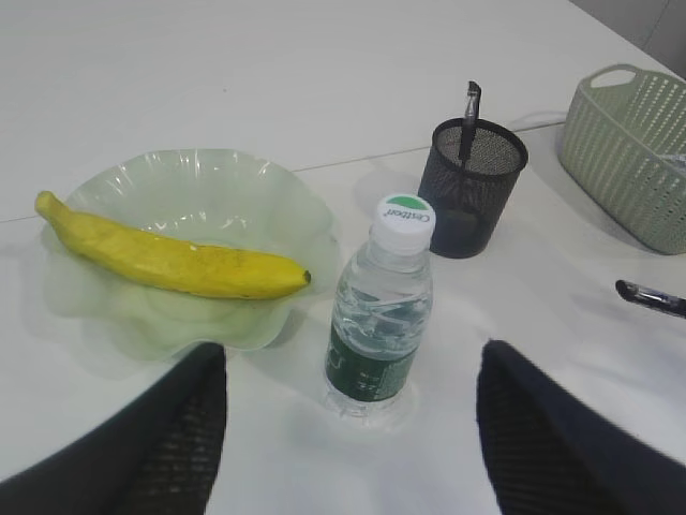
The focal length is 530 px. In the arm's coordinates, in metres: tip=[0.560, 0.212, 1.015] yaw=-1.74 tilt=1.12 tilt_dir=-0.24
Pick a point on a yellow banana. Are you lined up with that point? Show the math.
Yellow banana: at (173, 261)
Going straight down, the gripper lands: below the image
Gap right in the image ≈ -0.106 m
Gap up in the image ≈ 0.211 m
Image right, in the arm's axes = (cos(yaw), sin(yaw)) = (cos(-1.74), sin(-1.74)) = (-0.168, -0.986)
Image up, in the arm's axes = (-sin(yaw), cos(yaw)) = (0.986, -0.168)
Move = gap right · image right + gap up · image up = -0.106 · (-0.168, -0.986) + 0.211 · (0.986, -0.168) = (0.226, 0.069) m
Goal = tip + move = (0.560, 0.212) + (0.226, 0.069) = (0.786, 0.281) m
Distance to move = √(0.226² + 0.069²) = 0.236 m
Lined up (within 0.02 m)? 0.236 ≥ 0.02, so no
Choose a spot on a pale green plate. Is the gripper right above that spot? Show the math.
Pale green plate: at (205, 177)
Going straight down, the gripper lands: below the image
Gap right in the image ≈ -0.101 m
Gap up in the image ≈ 0.313 m
Image right, in the arm's axes = (cos(yaw), sin(yaw)) = (cos(-1.74), sin(-1.74)) = (-0.168, -0.986)
Image up, in the arm's axes = (-sin(yaw), cos(yaw)) = (0.986, -0.168)
Move = gap right · image right + gap up · image up = -0.101 · (-0.168, -0.986) + 0.313 · (0.986, -0.168) = (0.326, 0.047) m
Goal = tip + move = (0.560, 0.212) + (0.326, 0.047) = (0.886, 0.259) m
Distance to move = √(0.326² + 0.047²) = 0.329 m
Lined up (within 0.02 m)? 0.329 ≥ 0.02, so no
